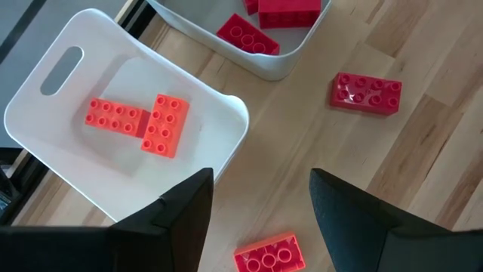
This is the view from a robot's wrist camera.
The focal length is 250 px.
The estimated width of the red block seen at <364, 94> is three centimetres.
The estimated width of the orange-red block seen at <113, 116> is three centimetres.
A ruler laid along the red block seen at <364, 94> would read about six centimetres.
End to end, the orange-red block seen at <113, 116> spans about seven centimetres.
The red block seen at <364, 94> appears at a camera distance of twenty-five centimetres.
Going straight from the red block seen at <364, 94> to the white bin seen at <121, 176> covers twenty-eight centimetres.
